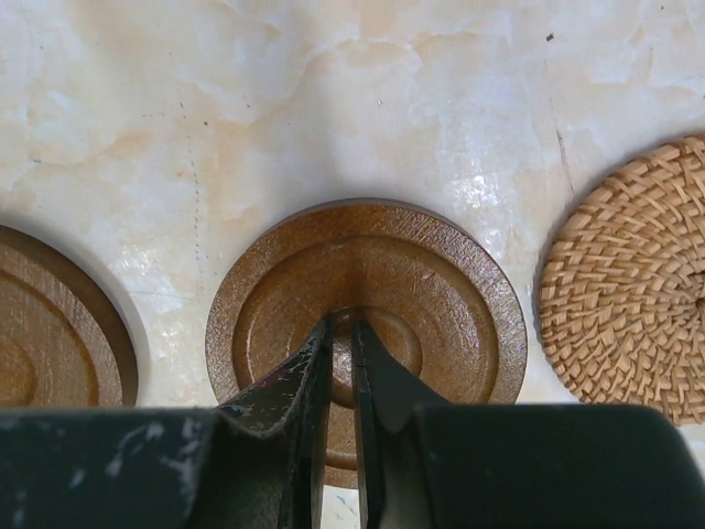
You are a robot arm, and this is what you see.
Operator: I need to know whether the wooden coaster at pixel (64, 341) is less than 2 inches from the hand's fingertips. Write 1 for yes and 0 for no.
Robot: 0
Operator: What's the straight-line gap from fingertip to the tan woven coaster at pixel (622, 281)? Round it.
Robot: The tan woven coaster at pixel (622, 281) is 10 centimetres away.
